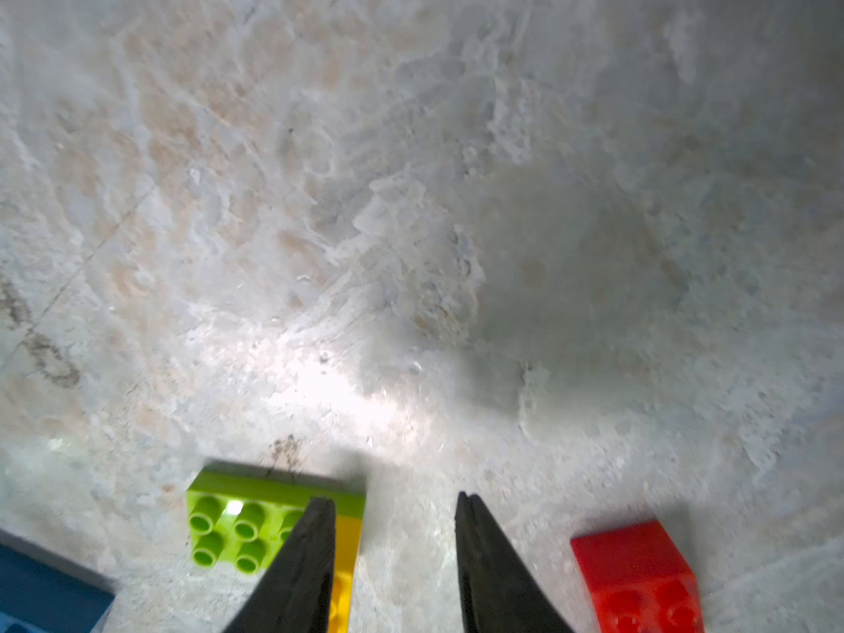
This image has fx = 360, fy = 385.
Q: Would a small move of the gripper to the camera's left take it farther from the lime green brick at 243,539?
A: No.
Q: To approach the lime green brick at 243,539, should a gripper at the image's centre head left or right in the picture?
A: Left.
